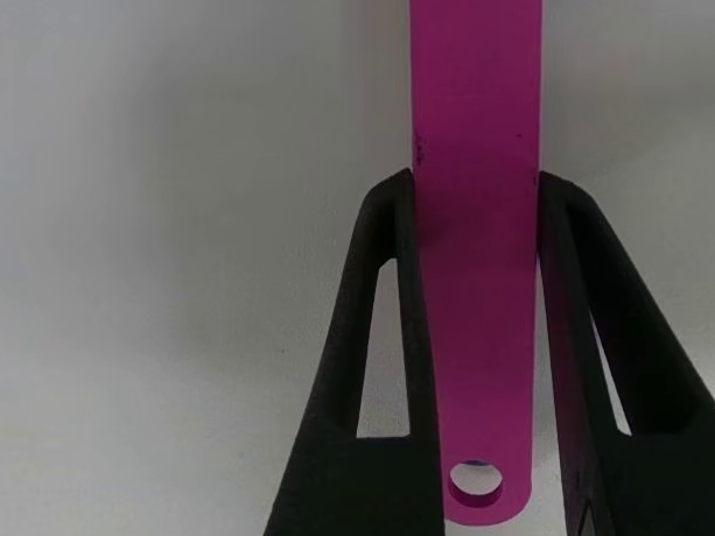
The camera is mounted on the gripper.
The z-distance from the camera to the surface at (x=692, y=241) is 5.0 in.
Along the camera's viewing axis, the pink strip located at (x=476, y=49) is 4.1 in out.
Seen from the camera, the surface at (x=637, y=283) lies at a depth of 3.8 in.
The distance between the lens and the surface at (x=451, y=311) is 4.7 in.
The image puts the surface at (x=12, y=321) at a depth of 5.9 in.
